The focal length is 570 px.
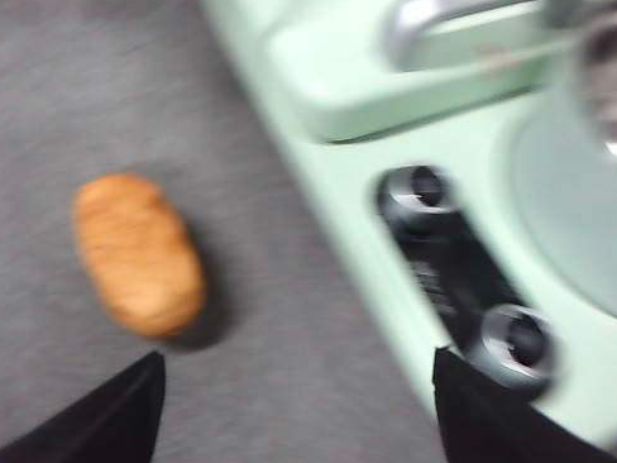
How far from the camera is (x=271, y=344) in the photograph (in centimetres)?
31.5

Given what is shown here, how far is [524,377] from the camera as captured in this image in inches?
10.12

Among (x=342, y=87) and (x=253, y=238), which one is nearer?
(x=342, y=87)

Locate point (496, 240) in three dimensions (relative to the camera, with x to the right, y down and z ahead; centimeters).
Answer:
(10.0, 0.5, 30.5)

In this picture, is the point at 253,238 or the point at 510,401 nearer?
the point at 510,401

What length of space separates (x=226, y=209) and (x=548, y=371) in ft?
0.656

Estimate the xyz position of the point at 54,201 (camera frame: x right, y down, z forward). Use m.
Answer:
(-0.151, -0.018, 0.339)

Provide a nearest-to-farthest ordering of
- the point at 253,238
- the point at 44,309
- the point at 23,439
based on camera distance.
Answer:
the point at 23,439, the point at 44,309, the point at 253,238

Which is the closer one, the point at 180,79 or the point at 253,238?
the point at 253,238

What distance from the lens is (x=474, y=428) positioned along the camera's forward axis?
0.098 metres

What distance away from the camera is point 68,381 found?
291 mm

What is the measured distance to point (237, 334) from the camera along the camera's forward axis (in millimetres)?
316

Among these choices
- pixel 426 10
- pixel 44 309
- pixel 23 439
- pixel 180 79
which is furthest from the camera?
pixel 180 79

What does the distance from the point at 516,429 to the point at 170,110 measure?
0.342 meters

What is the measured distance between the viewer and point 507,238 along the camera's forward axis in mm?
307

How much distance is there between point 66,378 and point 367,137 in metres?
0.206

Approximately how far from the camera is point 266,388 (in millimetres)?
303

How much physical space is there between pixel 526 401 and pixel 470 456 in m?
0.182

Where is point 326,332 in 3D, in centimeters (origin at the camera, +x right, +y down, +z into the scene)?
(1.0, 5.7, 32.4)

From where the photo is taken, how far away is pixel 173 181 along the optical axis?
0.358m

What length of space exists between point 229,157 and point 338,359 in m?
0.149

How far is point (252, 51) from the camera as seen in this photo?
0.339 meters

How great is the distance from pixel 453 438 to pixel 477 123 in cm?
26.6
